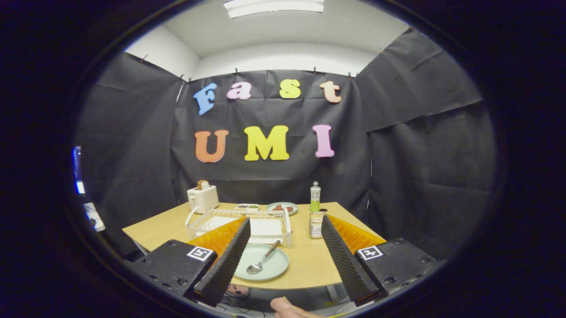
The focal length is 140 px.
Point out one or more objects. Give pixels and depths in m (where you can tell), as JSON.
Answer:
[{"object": "wooden table", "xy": [309, 261], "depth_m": 0.321}, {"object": "pale green plate", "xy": [270, 266], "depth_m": 0.299}, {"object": "small metal mesh basket", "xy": [315, 224]}, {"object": "white toaster", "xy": [203, 197], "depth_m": 0.695}, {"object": "white dish rack", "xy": [267, 227], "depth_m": 0.574}, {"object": "green bottle", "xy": [315, 197], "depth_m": 0.806}]

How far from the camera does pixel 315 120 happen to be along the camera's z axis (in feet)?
3.636

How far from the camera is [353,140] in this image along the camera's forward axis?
3.684 ft

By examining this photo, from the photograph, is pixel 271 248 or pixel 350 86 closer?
pixel 271 248

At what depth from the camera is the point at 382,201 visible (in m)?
0.905

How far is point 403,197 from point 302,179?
0.790m

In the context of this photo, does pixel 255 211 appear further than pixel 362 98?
No

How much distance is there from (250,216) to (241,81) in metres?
1.251

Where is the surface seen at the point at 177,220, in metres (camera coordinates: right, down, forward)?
(-0.583, 0.351, 0.527)

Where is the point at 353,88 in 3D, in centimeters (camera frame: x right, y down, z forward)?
(66.9, -85.5, 112.0)

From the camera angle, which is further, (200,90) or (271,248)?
(200,90)

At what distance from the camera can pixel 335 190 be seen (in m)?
1.111

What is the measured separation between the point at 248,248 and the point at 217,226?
24.7 cm

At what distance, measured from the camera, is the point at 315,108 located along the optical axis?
3.620 ft

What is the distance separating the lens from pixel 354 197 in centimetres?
110.7

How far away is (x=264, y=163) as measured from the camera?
107.6cm

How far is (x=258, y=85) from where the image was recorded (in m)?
1.065

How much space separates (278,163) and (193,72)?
1.620m
